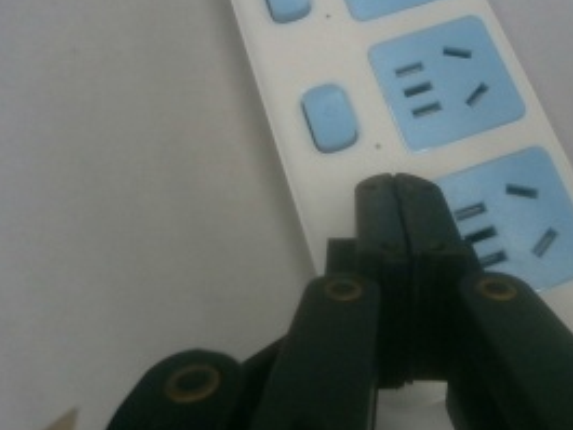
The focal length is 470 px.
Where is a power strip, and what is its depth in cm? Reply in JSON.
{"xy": [398, 91], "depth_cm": 12.6}
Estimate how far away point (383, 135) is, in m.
0.123
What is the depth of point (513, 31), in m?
0.165
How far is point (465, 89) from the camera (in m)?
0.126
